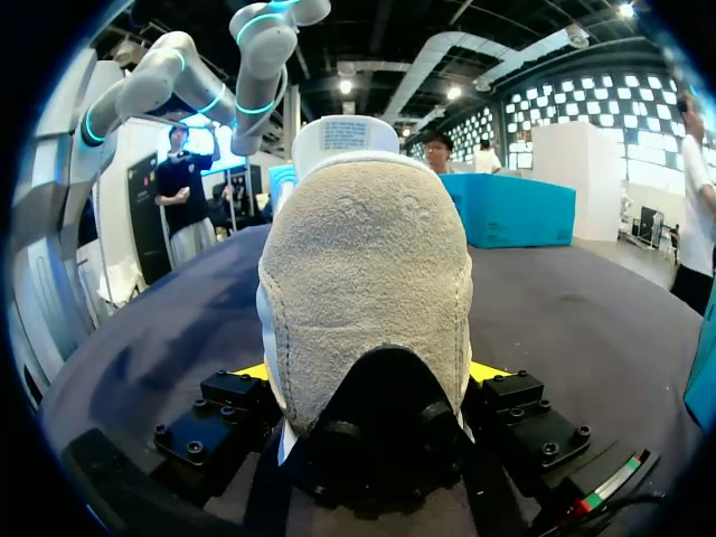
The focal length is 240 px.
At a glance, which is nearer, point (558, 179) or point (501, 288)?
point (501, 288)

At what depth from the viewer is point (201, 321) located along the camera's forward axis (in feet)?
0.667

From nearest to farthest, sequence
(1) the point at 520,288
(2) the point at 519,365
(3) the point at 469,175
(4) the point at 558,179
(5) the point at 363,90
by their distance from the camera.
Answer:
(2) the point at 519,365 < (1) the point at 520,288 < (3) the point at 469,175 < (4) the point at 558,179 < (5) the point at 363,90

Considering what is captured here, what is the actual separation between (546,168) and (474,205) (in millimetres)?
5715

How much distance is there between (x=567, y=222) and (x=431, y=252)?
0.563 metres

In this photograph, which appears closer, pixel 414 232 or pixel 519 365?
pixel 414 232

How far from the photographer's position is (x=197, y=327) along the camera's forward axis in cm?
19.2

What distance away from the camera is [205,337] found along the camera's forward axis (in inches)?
6.96

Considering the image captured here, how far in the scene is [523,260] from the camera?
336 millimetres

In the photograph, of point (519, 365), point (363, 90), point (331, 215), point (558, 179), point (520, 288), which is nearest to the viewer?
point (331, 215)

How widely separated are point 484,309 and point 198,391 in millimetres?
256

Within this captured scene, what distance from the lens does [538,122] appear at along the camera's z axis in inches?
145.55

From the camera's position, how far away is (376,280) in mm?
64

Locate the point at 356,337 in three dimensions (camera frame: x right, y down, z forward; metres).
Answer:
(-0.005, 0.017, 0.063)

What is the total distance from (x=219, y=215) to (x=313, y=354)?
147.75 inches

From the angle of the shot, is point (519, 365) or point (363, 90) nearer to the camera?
point (519, 365)

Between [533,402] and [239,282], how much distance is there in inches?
13.79

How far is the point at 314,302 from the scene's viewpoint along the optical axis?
0.064 meters

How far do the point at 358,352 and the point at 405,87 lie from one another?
6433mm

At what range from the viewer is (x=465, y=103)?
16.635 ft

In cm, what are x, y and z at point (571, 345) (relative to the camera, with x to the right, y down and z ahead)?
(16.6, 5.9, 13.9)

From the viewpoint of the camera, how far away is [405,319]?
6.5 cm

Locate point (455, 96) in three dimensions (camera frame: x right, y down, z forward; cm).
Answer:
(222.0, -481.1, 473.7)
